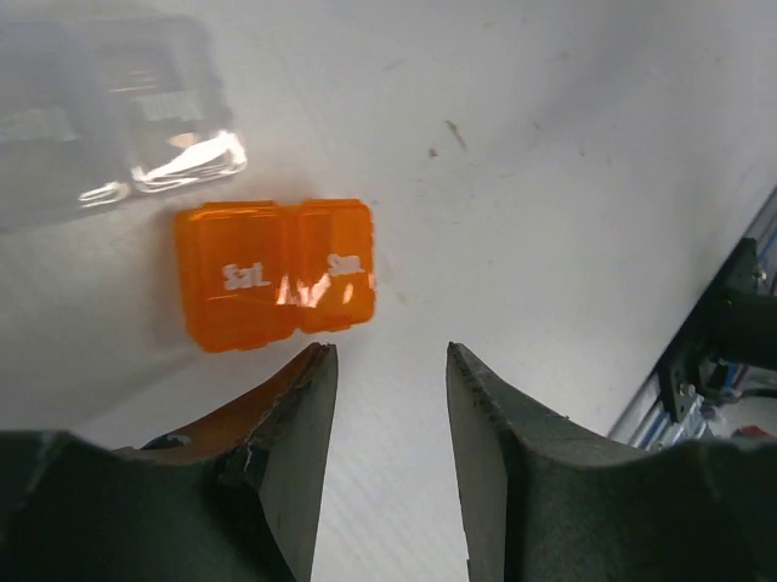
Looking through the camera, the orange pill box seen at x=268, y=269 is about 13.2cm away.
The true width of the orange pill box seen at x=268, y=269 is 3.8cm.
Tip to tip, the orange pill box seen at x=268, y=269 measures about 5.7cm.
